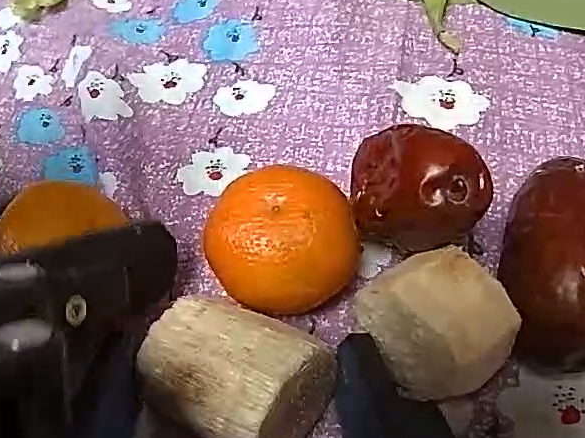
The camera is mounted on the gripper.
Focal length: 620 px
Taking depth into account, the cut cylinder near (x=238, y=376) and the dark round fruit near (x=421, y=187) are 51 millimeters apart.
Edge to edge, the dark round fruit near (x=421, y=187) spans 30 millimeters.
